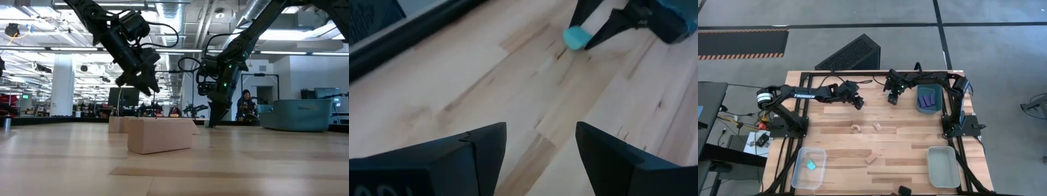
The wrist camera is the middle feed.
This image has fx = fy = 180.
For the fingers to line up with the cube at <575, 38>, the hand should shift 6.0 centimetres right.
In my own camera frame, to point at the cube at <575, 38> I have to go up.
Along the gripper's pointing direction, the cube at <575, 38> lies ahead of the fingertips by 16.4 centimetres.
